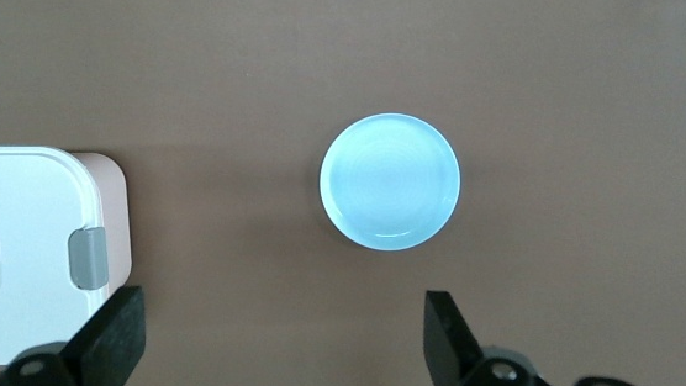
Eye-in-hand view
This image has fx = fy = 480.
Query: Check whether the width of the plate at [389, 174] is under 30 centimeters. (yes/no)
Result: Yes.
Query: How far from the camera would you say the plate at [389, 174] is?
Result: 64.2 centimeters.
